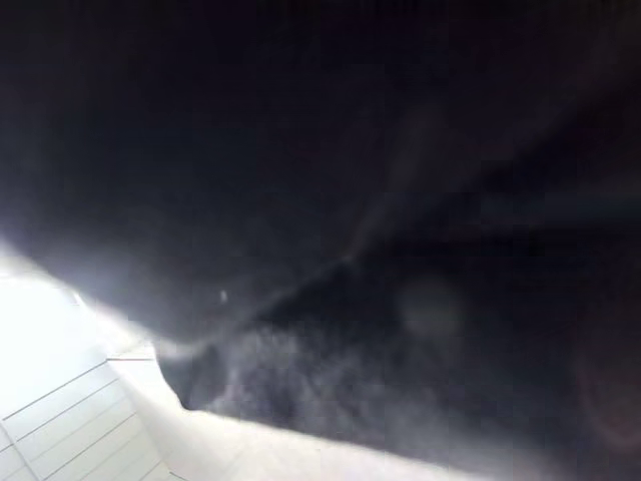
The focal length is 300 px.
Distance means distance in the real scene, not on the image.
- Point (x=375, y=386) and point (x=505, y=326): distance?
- approximately 0.029 m
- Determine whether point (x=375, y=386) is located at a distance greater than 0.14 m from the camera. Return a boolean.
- false
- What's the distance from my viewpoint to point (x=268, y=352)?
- approximately 0.074 m
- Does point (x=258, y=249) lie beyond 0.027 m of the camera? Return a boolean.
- true
